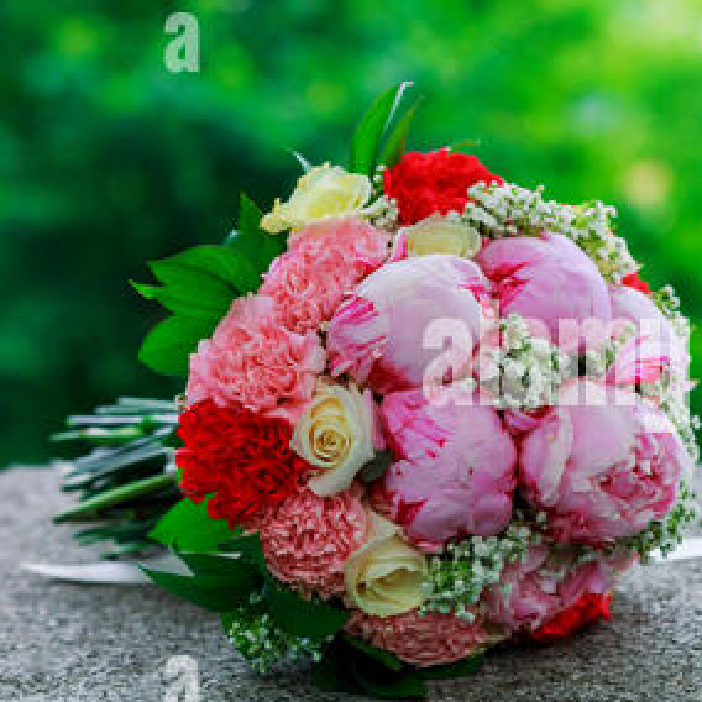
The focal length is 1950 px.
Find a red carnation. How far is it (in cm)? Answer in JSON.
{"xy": [236, 460], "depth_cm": 85.7}
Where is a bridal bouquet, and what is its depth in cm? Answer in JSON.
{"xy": [404, 418], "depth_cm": 85.2}
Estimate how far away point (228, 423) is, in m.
0.859
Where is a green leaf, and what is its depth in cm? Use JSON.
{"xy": [206, 587], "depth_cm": 87.5}
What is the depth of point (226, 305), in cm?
90.0
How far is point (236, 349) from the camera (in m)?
0.864
